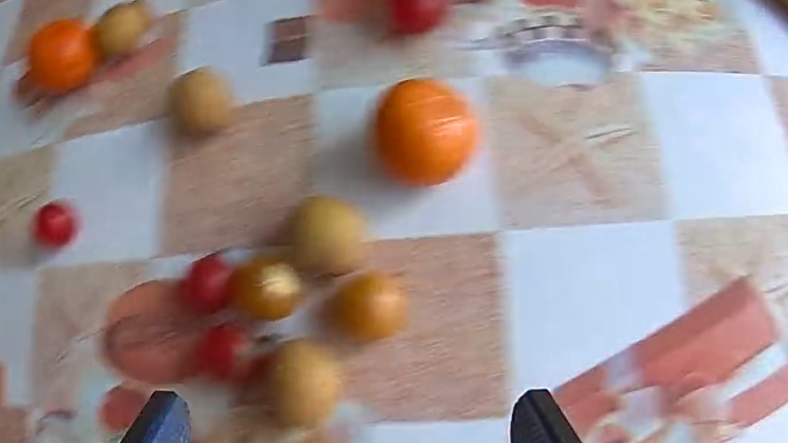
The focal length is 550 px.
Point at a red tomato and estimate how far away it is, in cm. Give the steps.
Pixel: (207, 280)
Edge pixels: (194, 309), (224, 258)
Apparent size = √((224 − 194)² + (309 − 258)²) = 59 px
True size ≈ 2.1 cm
Distance = focal length × true size ÷ apparent size = 550 × 2.1 ÷ 59 = 19.6 cm
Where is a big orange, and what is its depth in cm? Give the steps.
Pixel: (423, 128)
Edge pixels: (425, 79), (425, 185)
Apparent size = 185 − 79 = 106 px
True size ≈ 3.5 cm
Distance = focal length × true size ÷ apparent size = 550 × 3.5 ÷ 106 = 18.2 cm
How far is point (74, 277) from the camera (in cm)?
21.6
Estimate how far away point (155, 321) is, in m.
0.203
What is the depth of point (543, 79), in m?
0.197
